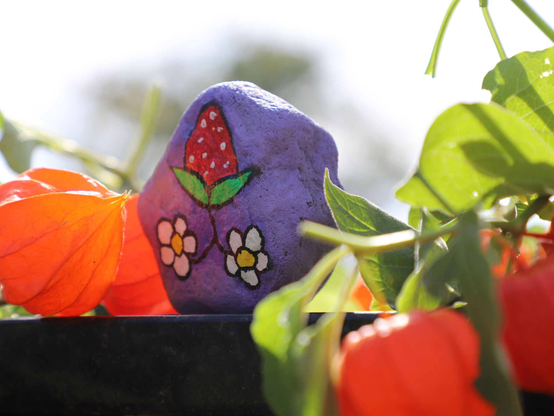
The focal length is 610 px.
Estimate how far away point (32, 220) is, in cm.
18.8
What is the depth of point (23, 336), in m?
0.203
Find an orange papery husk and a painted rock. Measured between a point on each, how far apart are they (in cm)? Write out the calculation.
Orange papery husk: at (53, 240), depth ≈ 19.0 cm
Painted rock: at (236, 200), depth ≈ 21.1 cm
Difference in the image plane ≈ 6.0 cm
Depth difference = 21.1 − 19.0 = 2.1 cm
Distance = √(difference in the image plane² + depth difference²) = √(6.0² + 2.1²) = 6.4 cm
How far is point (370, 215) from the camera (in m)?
0.164
